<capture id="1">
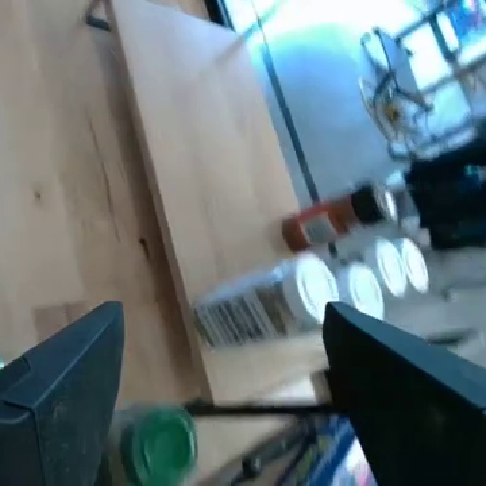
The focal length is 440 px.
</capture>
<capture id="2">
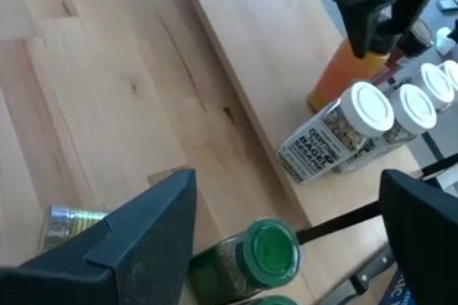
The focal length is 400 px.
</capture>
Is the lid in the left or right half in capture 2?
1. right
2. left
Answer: 1
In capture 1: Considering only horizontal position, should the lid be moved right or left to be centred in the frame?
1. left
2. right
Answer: 2
